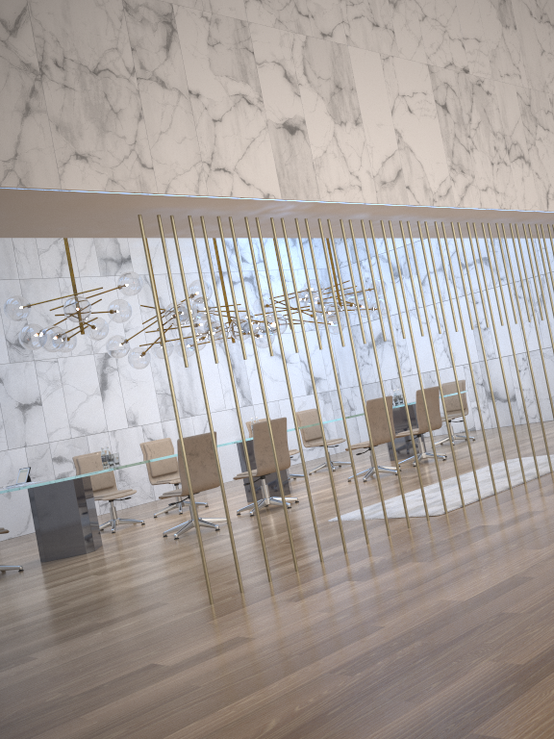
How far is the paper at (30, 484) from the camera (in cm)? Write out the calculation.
Edge pixels: (10, 486), (51, 480)
Real size ≈ 40.9 cm
Size in pixels = √((51 - 10)² + (486 - 480)²) = 41 px
Focal length ≈ 850 px
Distance = focal length · real size / size in pixels = 850 · 40.9 / 41 = 847.9 cm
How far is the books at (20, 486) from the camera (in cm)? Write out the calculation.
Edge pixels: (5, 489), (35, 483)
Real size ≈ 29.7 cm
Size in pixels = √((35 - 5)² + (489 - 483)²) = 31 px
Distance = focal length · real size / size in pixels = 850 · 29.7 / 31 = 814.4 cm
